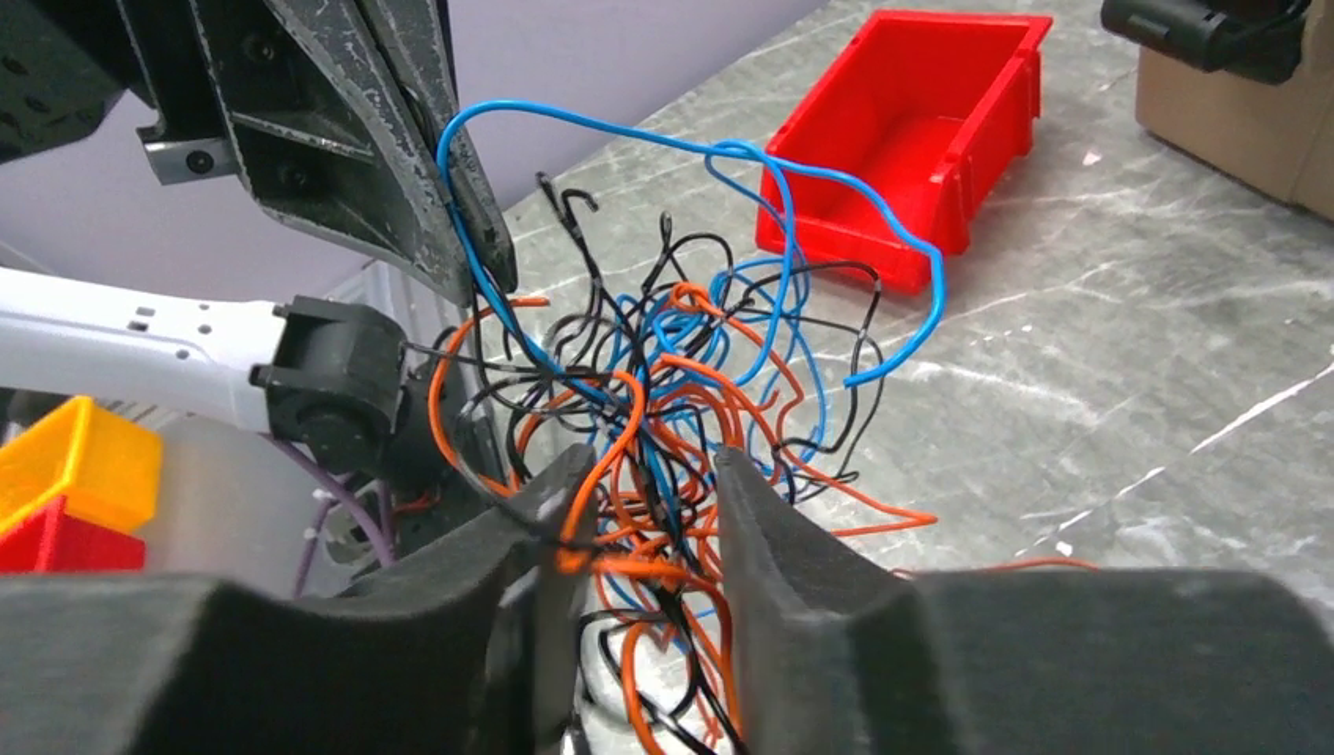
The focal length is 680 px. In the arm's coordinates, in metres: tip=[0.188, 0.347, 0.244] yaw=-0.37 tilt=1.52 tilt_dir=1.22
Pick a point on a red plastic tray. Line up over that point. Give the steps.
Red plastic tray: at (914, 117)
Where the gripper would land: (652, 460)
Error right in the image ≈ 0.103 m
Error up in the image ≈ 0.382 m
Image right, in the arm's axes = (cos(yaw), sin(yaw)) = (cos(-0.37), sin(-0.37)) = (0.932, -0.362)
Image up, in the arm's axes = (-sin(yaw), cos(yaw)) = (0.362, 0.932)
Move = error right · image right + error up · image up = 0.103 · (0.932, -0.362) + 0.382 · (0.362, 0.932) = (0.234, 0.319) m
Goal = tip + move = (0.188, 0.347) + (0.234, 0.319) = (0.422, 0.666) m
Distance to move = √(0.234² + 0.319²) = 0.396 m
Lined up to begin with (within 0.02 m)? 0.396 ≥ 0.02, so no
